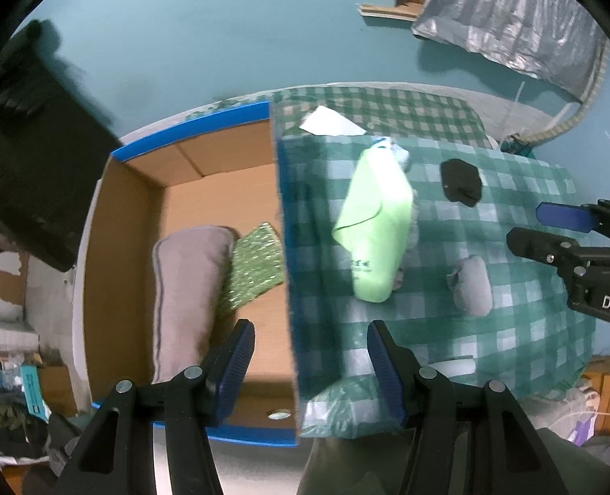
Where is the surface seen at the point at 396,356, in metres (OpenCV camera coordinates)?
(0.034, 0.041, 0.083)

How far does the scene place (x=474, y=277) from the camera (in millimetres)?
232

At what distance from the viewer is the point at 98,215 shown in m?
0.226

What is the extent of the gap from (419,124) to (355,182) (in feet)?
2.204

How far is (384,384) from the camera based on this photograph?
82 millimetres

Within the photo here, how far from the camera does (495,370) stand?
223mm

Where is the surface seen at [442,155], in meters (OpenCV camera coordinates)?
(0.204, -0.141, 0.314)

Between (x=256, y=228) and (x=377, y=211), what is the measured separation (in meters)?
0.141

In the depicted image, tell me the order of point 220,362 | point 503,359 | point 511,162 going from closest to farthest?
1. point 220,362
2. point 503,359
3. point 511,162

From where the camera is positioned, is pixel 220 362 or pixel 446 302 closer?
pixel 220 362

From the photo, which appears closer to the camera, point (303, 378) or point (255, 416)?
point (255, 416)

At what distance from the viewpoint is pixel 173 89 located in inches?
26.26

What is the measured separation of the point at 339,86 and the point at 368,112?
5.74 inches

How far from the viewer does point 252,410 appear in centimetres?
20.2

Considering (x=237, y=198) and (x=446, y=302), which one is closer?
(x=446, y=302)

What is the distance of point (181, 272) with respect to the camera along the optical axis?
25.1 centimetres

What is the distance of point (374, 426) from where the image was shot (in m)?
0.223

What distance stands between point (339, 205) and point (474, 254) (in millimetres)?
190

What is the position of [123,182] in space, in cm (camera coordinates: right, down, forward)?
(-25.5, -9.5, 27.4)

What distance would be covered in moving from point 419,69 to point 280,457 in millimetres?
1318

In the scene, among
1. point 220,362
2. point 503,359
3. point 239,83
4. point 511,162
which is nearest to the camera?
point 220,362

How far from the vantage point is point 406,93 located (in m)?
0.741

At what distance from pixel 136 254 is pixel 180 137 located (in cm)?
17.0
